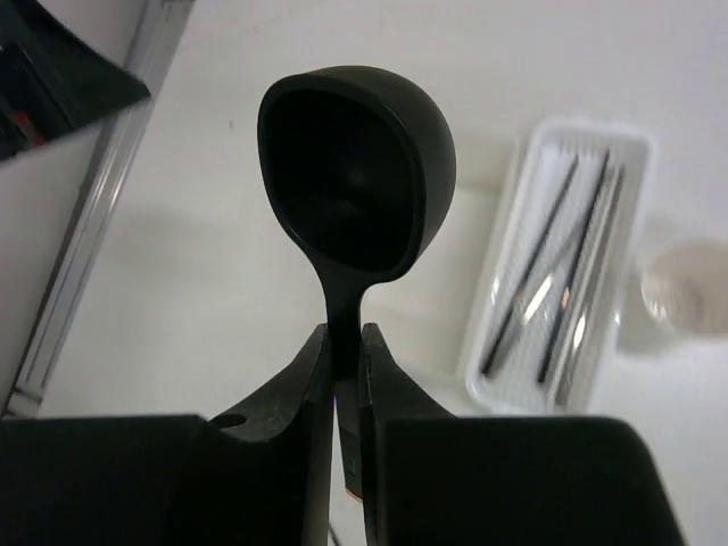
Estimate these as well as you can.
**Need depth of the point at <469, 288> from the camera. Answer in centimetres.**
43.7 cm.

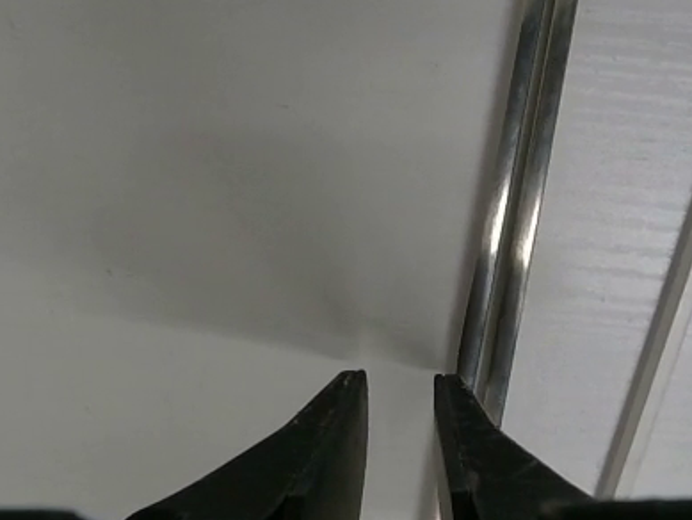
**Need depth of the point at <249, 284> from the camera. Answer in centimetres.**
15.5 cm.

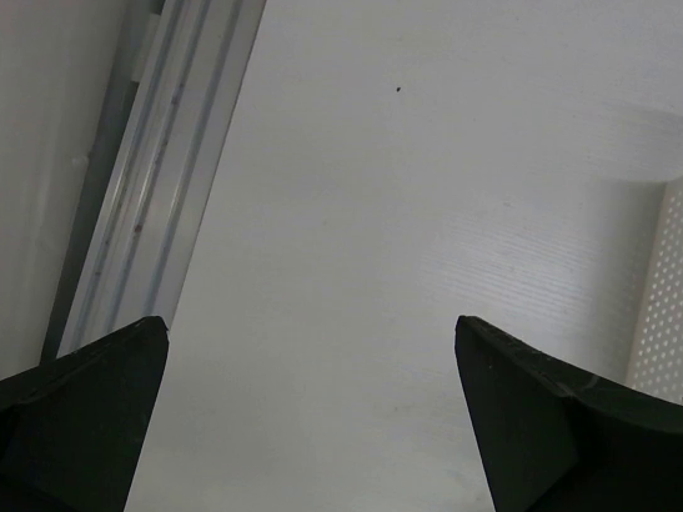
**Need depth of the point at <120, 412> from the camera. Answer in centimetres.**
11.5 cm.

